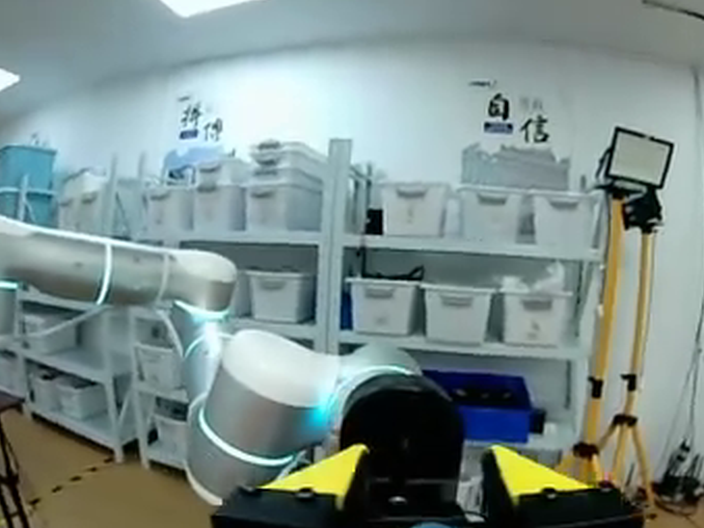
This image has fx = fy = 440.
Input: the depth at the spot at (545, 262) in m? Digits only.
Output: 1.99
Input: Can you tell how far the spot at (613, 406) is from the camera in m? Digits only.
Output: 1.99
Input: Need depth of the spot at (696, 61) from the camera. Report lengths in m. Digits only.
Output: 1.82
